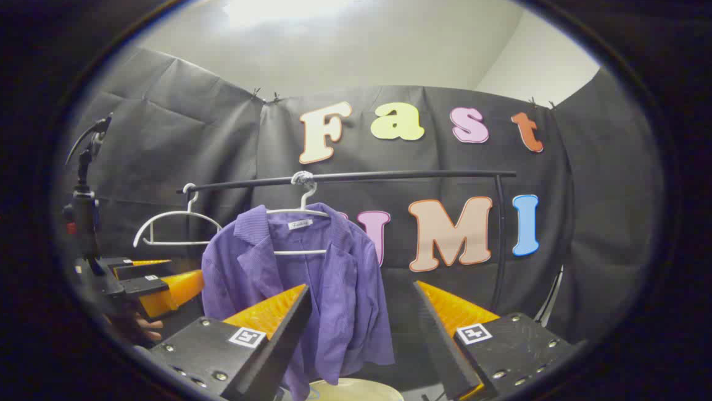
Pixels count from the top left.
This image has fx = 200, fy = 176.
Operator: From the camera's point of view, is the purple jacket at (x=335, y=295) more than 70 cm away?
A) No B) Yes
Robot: A)
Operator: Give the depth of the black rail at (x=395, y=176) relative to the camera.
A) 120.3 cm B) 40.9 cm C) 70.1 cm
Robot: B)
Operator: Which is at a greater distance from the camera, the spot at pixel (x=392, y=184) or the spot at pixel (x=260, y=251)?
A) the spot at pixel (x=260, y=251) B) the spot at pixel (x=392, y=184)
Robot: B)
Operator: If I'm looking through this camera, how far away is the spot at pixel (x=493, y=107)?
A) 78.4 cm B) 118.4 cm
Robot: A)
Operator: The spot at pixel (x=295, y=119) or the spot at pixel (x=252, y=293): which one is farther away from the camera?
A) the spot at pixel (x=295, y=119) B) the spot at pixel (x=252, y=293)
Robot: A)
